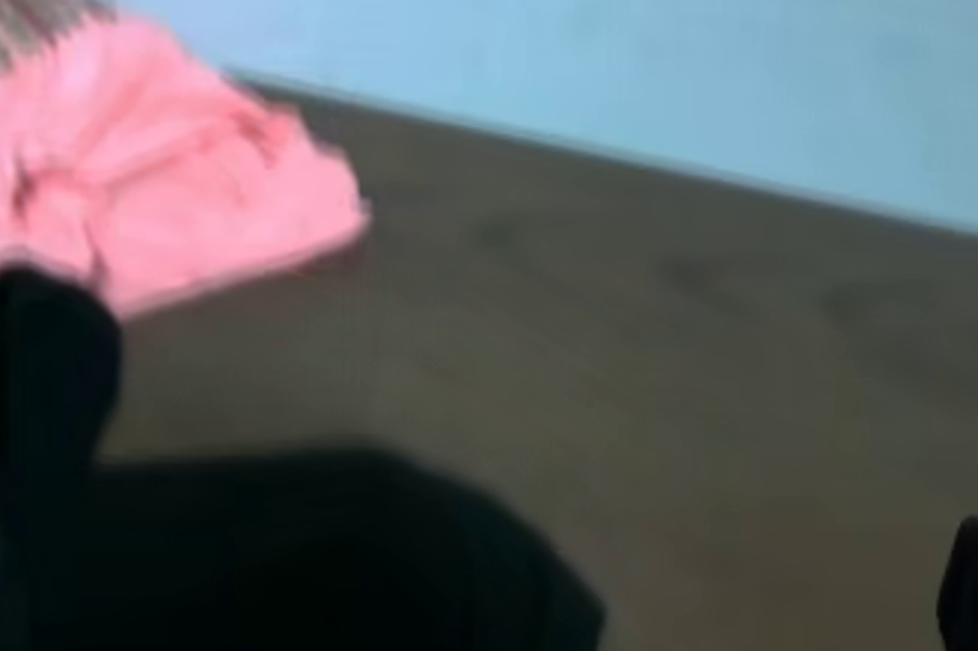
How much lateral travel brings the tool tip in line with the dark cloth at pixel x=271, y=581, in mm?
Left by 63 millimeters
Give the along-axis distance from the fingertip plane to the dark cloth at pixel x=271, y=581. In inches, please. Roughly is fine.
Roughly 7 inches
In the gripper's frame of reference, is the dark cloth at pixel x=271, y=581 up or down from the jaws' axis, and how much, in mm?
Down by 175 millimeters
